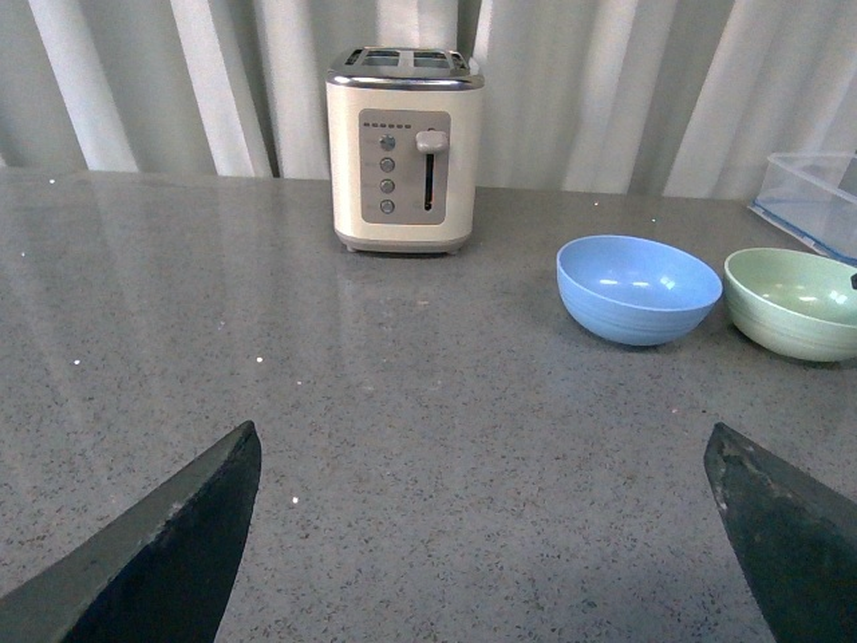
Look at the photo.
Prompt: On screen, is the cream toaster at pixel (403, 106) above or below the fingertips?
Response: The cream toaster at pixel (403, 106) appears above the fingertips in the photo.

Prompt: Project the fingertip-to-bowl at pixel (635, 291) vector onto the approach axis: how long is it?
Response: 375 mm from the fingertips.

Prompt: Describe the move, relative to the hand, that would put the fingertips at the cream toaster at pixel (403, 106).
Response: To get to the cream toaster: 30 mm to the left, 3 mm up and 443 mm forward.

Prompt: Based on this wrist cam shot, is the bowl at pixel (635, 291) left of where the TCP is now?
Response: no

